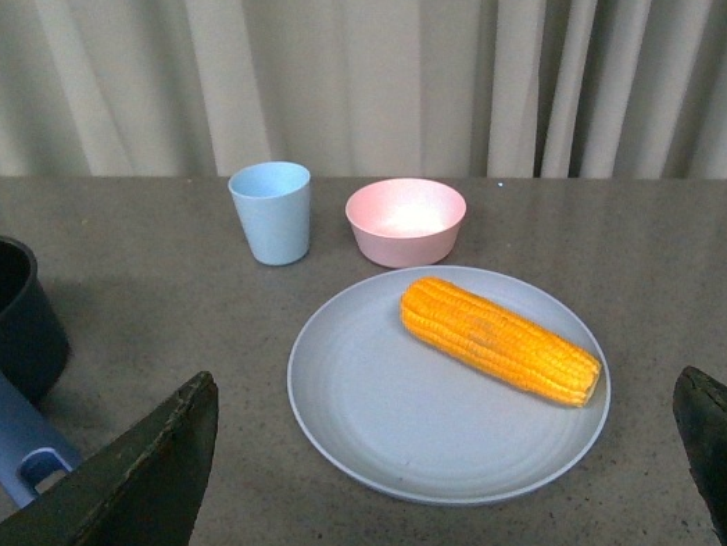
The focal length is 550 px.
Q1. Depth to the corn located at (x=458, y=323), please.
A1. About 40.5 cm.

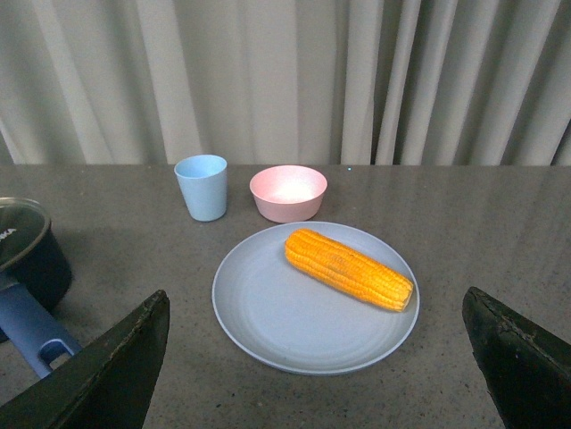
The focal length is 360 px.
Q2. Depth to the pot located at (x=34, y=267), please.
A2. About 37.5 cm.

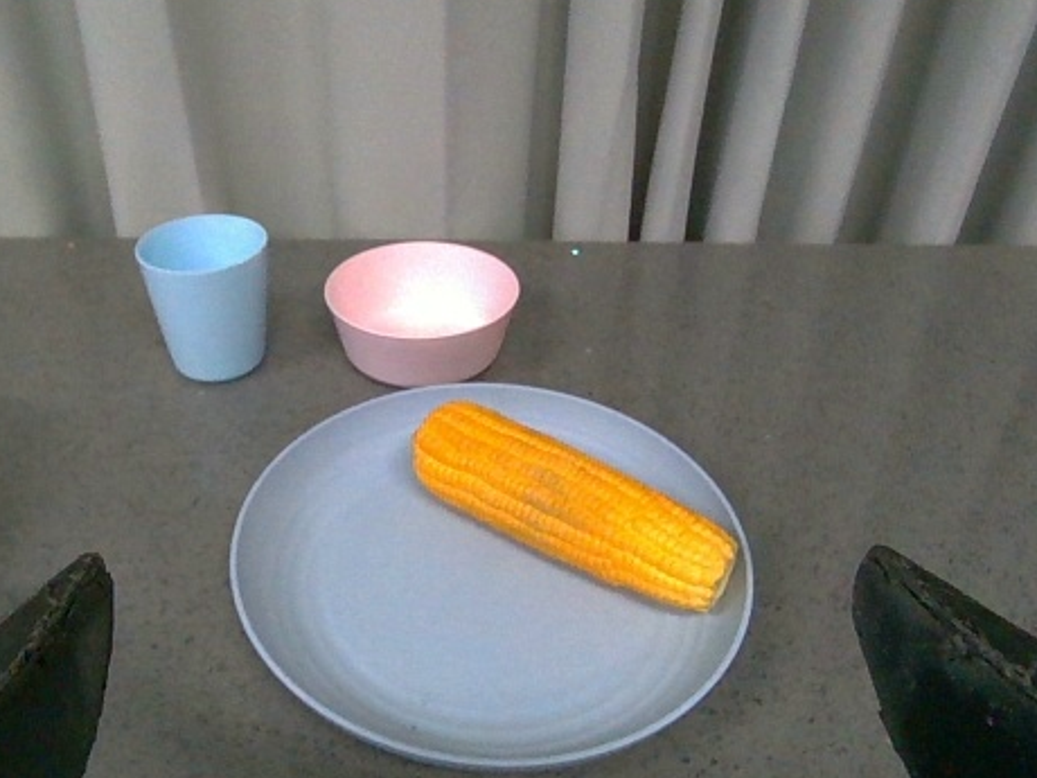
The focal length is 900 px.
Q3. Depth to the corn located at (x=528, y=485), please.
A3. About 40.0 cm.

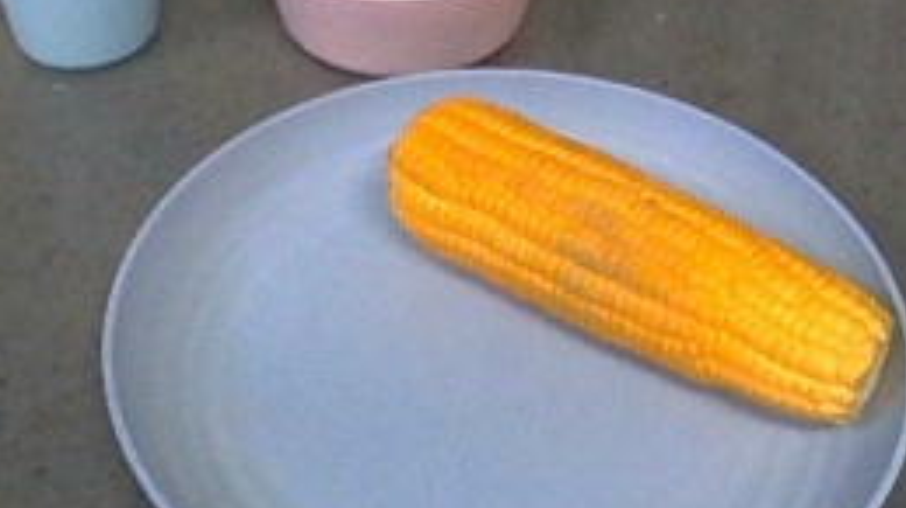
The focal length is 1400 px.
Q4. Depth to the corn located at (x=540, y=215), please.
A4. About 40.3 cm.

